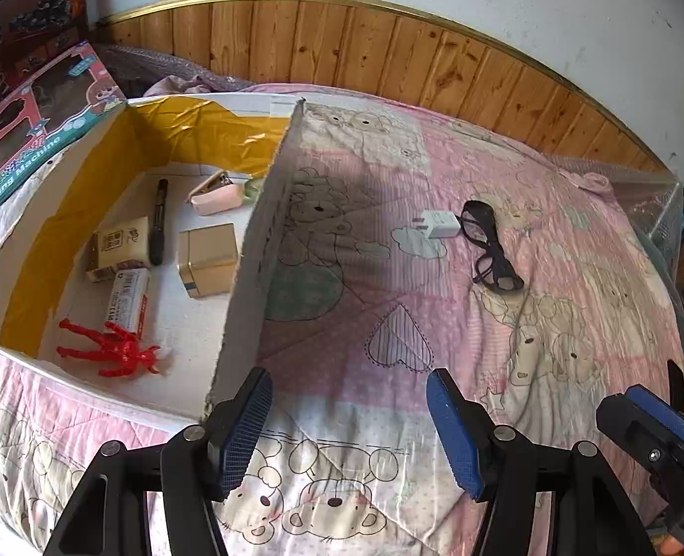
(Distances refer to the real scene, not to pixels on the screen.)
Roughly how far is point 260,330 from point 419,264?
0.611 feet

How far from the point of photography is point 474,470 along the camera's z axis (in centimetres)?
6.3

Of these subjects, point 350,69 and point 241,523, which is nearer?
point 241,523

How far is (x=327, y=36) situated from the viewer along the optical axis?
0.46 metres

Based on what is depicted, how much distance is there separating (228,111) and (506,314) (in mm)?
388

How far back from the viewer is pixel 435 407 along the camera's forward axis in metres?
0.10

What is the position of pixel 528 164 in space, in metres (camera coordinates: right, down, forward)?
(0.429, -0.268, 0.573)

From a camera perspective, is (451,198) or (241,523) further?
(451,198)

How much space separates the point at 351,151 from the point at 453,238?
20.3 centimetres

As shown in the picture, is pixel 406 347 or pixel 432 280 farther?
pixel 432 280

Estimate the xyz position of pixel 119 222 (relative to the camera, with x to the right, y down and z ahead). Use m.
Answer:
(-0.270, -0.071, 0.293)

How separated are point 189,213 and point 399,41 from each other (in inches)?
19.69

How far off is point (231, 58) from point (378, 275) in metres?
0.57

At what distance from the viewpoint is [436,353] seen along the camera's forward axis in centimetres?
27.0

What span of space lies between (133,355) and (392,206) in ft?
1.10

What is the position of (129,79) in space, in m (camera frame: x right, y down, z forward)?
(-0.471, -0.446, 0.439)

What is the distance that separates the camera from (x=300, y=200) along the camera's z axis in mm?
360

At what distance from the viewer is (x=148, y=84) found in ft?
1.56

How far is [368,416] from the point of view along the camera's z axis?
22.8 cm

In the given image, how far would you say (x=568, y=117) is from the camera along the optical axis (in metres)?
0.50

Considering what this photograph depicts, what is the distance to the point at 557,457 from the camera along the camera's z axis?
5.9 centimetres

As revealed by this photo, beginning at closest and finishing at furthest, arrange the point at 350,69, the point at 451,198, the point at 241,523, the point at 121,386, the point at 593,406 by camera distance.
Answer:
1. the point at 241,523
2. the point at 121,386
3. the point at 593,406
4. the point at 451,198
5. the point at 350,69

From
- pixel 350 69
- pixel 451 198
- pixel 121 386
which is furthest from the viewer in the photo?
pixel 350 69
